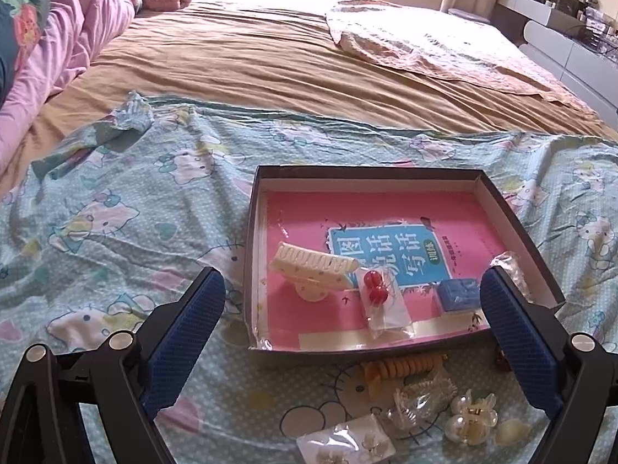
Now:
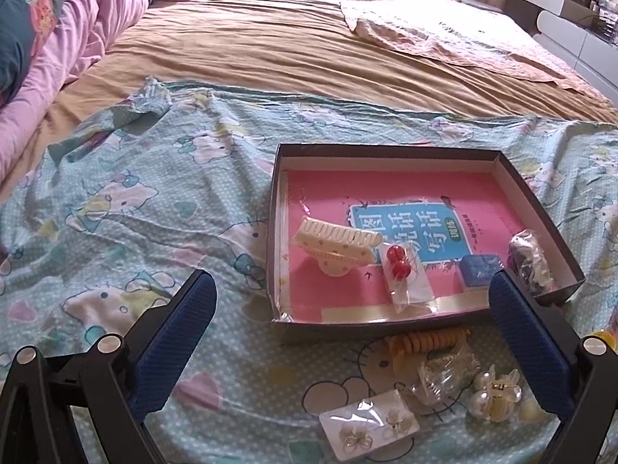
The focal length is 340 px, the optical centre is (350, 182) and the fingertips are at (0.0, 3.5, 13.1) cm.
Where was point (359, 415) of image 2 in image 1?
[336, 439]
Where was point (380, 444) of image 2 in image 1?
out of view
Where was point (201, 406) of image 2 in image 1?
[182, 428]
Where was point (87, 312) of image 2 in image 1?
[71, 334]
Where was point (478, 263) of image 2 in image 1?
[456, 287]
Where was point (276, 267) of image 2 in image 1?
[253, 292]
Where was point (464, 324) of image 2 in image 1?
[441, 348]
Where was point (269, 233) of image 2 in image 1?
[247, 256]
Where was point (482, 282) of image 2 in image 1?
[459, 307]
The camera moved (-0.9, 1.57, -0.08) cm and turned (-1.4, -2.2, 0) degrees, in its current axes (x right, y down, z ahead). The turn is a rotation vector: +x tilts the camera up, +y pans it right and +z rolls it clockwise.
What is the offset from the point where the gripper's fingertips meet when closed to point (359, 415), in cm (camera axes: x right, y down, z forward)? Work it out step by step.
Same point in image 1: (336, 439)
Lens distortion: too large to triangulate
Estimated depth ≈ 19.6 cm
Right of the camera ≈ 0.6 cm
Down from the camera ≈ 16.2 cm
From the fingertips = (right, down, depth) − fingertips = (0.6, 16.2, 19.6) − (0.0, 3.5, 13.1) = (0.6, 12.7, 6.5) cm
Is that point where the fingertips would close? no
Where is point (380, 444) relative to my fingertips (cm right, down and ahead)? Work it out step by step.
Same point in image 1: out of view, so can't triangulate
Estimated depth ≈ 17.9 cm
Right of the camera ≈ 2.0 cm
Down from the camera ≈ 17.8 cm
From the fingertips = (right, down, depth) − fingertips = (2.0, 17.8, 17.9) − (0.0, 3.5, 13.1) = (2.0, 14.3, 4.8) cm
Is that point where the fingertips would close? no
